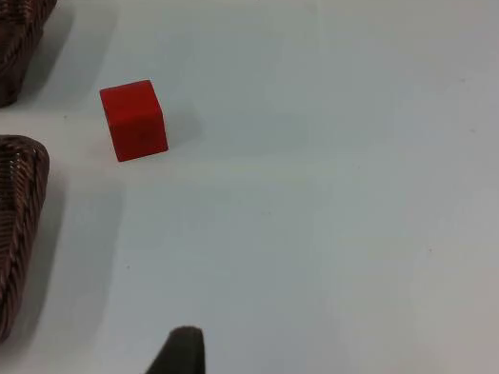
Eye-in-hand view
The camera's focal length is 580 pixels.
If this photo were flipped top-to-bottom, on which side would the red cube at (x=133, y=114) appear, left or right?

left

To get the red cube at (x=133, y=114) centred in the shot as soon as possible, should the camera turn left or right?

left

